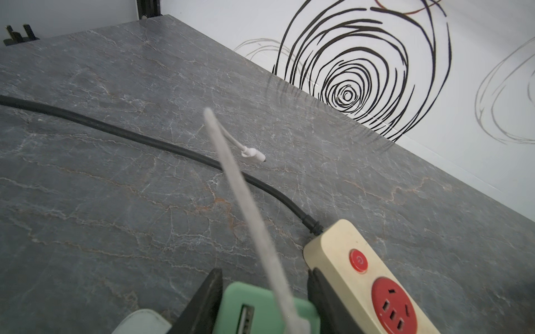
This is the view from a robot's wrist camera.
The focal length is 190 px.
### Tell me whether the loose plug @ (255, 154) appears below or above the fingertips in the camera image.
Above.

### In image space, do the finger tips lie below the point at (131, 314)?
No.

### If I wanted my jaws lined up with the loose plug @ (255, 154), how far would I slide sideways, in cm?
Left by 1.2 centimeters.

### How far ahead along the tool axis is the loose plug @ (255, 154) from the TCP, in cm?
Approximately 13.7 centimeters.

